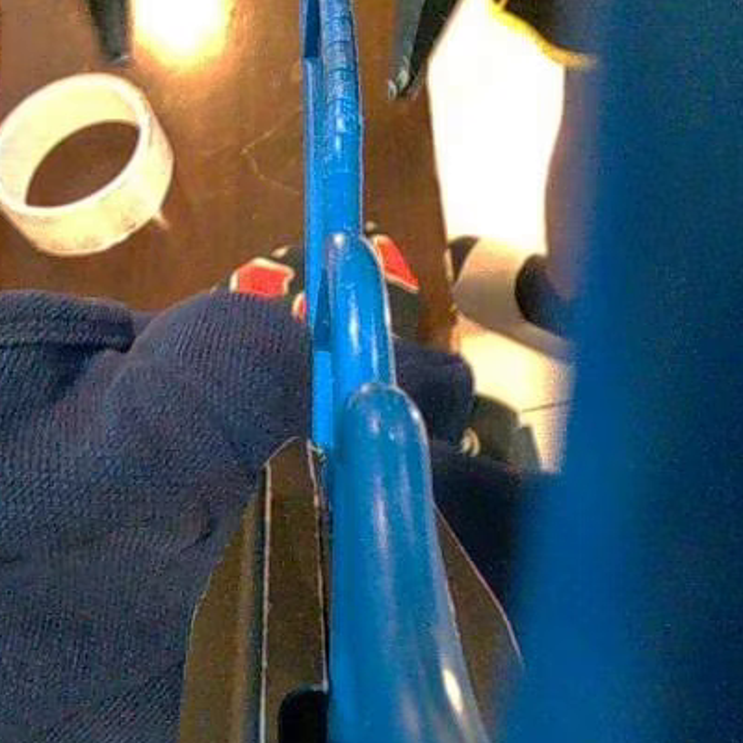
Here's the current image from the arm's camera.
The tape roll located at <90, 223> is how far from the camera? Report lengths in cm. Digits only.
34.4
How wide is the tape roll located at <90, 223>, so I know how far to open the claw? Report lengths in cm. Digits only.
8.1
